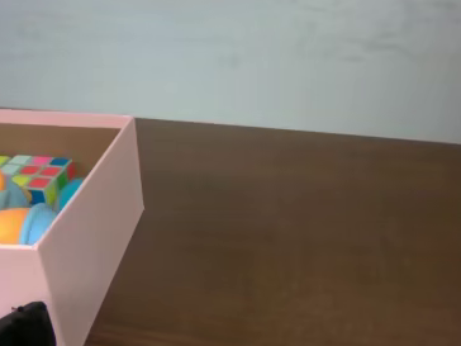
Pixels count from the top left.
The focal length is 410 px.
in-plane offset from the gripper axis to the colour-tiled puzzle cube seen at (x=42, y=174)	left by 19 centimeters; down by 8 centimeters
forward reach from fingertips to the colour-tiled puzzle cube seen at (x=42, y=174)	25 centimeters
